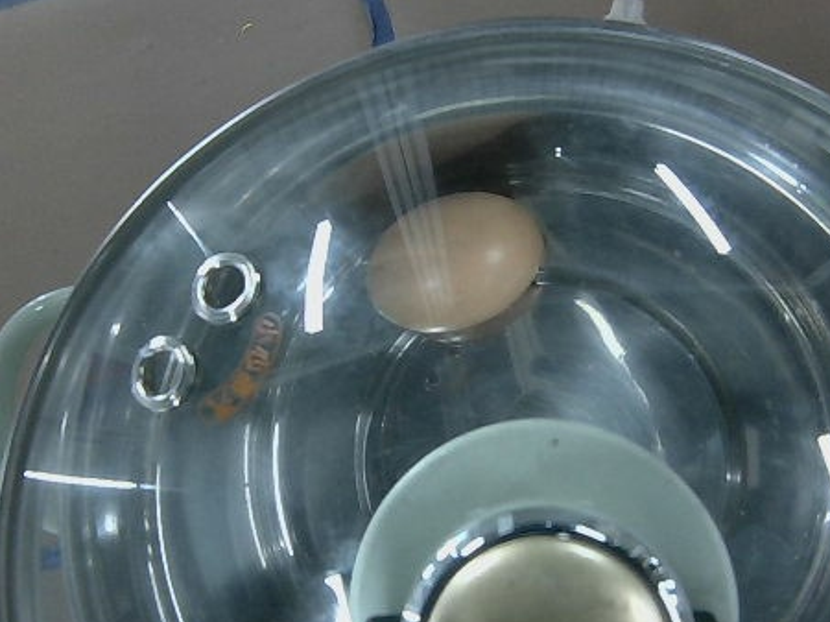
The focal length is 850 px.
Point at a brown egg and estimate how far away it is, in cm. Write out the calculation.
Location: (456, 259)
Endpoints: (375, 302), (535, 222)
Size in the image = √((535 - 375)² + (302 - 222)²) = 179 px
Actual size ≈ 5.5 cm
Distance = focal length × actual size / size in the image = 850 × 5.5 / 179 = 26.1 cm
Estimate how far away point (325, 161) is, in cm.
22.1
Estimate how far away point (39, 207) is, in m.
0.362
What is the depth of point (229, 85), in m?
0.352
